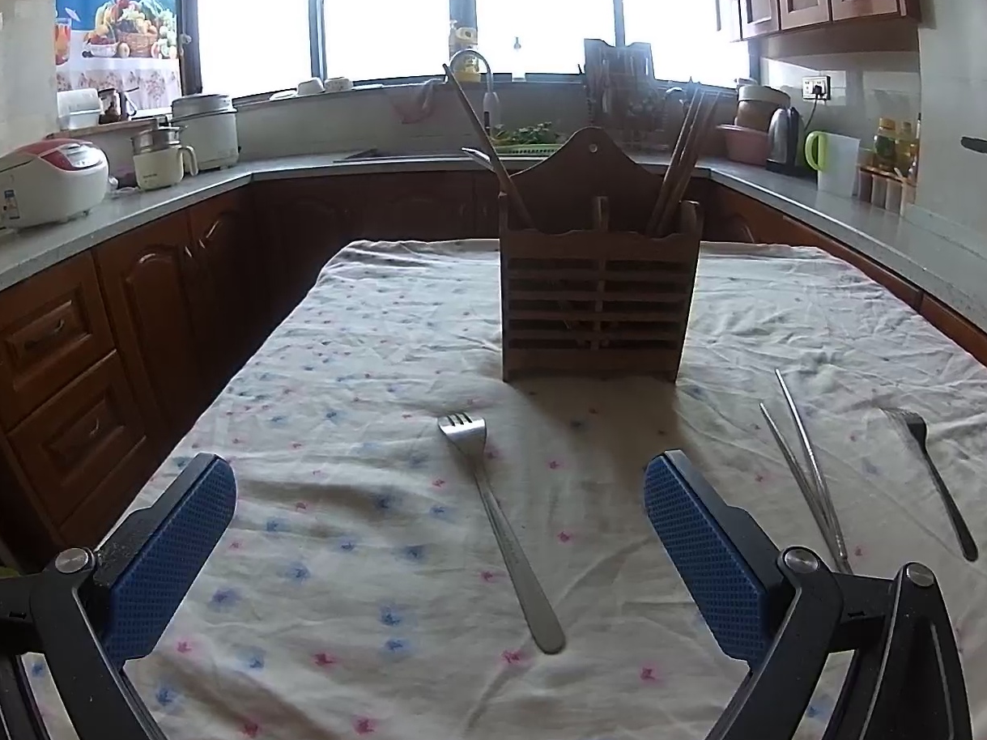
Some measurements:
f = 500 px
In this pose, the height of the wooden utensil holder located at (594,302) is 10.6 cm.
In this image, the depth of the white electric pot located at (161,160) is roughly 132.6 cm.
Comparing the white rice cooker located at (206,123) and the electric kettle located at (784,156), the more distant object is the white rice cooker.
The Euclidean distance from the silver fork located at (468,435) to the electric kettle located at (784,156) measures 155.3 cm.
